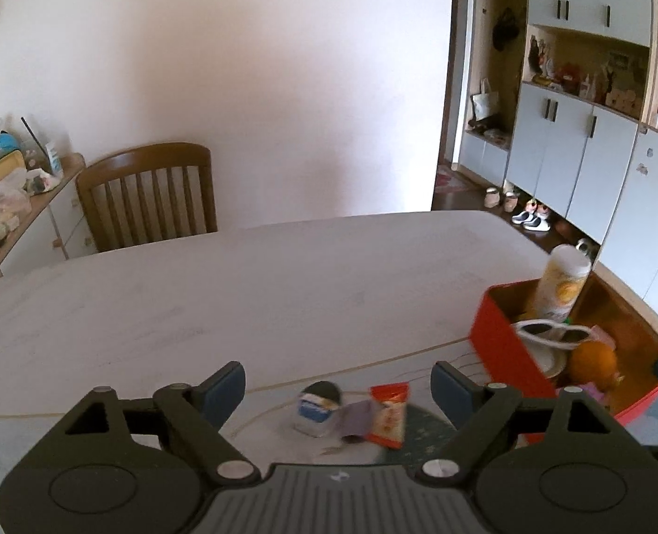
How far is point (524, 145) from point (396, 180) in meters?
1.509

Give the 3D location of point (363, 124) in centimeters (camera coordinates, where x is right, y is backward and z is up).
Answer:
(11.9, -115.2, 49.8)

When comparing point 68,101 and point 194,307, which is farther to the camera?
point 68,101

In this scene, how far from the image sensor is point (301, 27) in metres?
0.901

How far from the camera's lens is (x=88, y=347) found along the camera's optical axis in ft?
1.102

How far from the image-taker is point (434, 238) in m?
0.530

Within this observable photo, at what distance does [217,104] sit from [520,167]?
2179mm

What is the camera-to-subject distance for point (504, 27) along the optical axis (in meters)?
2.186

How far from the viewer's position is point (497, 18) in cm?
219.8

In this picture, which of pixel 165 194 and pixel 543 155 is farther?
pixel 543 155

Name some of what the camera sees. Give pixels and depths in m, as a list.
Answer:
- white table (258, 289): 0.427 m
- red snack packet (389, 413): 0.268 m
- small white-and-blue container (316, 408): 0.272 m

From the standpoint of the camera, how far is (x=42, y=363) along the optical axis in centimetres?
30.7

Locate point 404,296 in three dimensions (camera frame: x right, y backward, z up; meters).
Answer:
(0.091, -0.417, -0.035)

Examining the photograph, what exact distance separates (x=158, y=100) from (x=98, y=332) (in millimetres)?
845

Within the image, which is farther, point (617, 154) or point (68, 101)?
point (617, 154)

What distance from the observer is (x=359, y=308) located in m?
0.400

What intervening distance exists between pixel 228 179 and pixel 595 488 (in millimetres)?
1203

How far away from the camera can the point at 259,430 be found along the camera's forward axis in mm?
271
